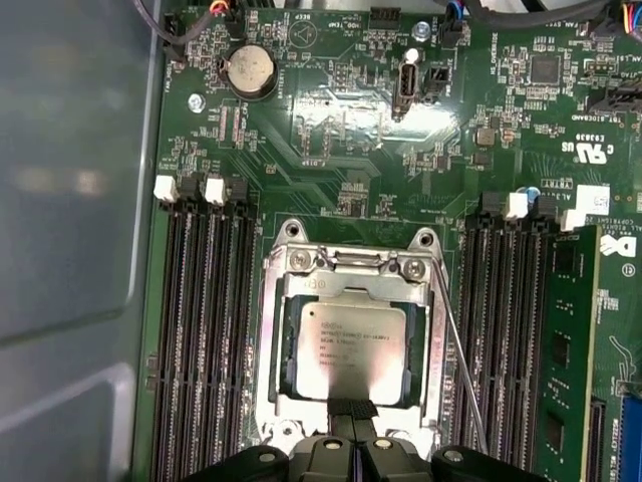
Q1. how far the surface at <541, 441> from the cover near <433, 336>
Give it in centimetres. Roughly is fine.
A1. 6 centimeters

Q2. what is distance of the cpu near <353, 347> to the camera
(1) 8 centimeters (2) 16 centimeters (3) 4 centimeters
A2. 2

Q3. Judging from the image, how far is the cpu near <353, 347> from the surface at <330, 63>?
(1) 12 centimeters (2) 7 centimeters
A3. 1

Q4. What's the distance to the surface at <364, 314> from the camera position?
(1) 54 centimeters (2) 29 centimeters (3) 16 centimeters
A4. 3

